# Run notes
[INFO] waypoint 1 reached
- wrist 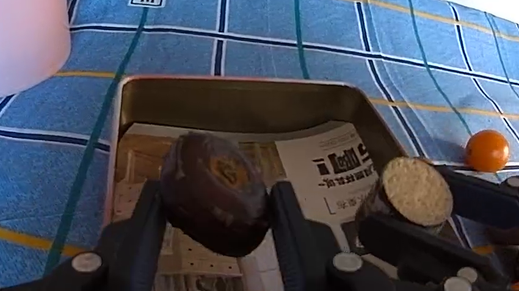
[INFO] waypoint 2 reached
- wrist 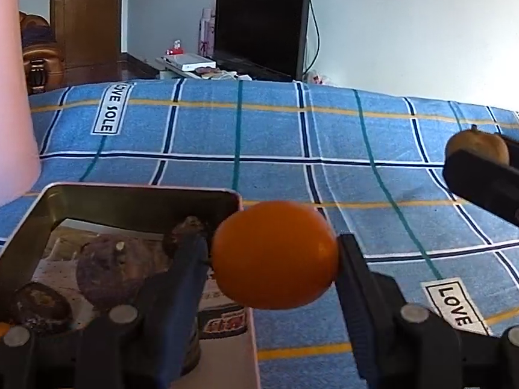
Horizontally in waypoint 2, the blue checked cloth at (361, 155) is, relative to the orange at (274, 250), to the right.
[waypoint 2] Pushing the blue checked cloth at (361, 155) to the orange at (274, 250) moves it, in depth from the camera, closer
